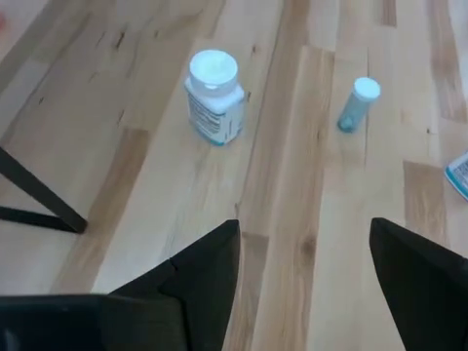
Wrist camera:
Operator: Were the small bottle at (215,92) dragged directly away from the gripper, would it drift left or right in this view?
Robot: left
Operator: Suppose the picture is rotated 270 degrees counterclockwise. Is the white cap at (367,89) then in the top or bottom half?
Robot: bottom
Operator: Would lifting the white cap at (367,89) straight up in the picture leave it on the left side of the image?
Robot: no
